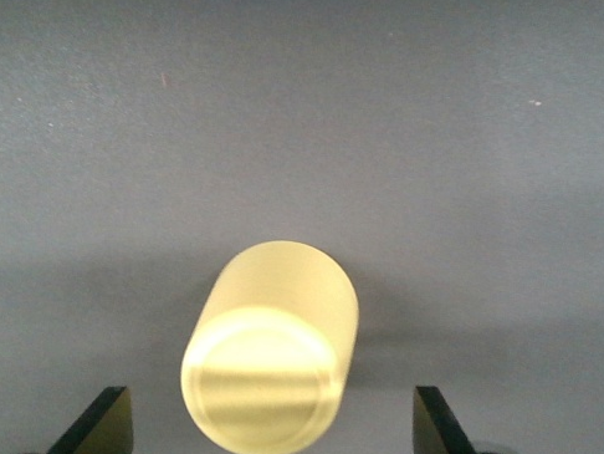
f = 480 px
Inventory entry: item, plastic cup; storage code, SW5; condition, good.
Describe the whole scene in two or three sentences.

A pale yellow, cup-like cylinder rests on a plain grey surface. Two dark gripper fingers show at the bottom edge, one on each side of it. The surface has a few tiny specks and some soft shadows.

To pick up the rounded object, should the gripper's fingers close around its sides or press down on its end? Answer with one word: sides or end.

Sides

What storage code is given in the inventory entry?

The storage code is SW5.

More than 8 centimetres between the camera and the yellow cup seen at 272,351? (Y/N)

Y.

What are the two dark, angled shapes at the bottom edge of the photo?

They are the fingers of the gripper.

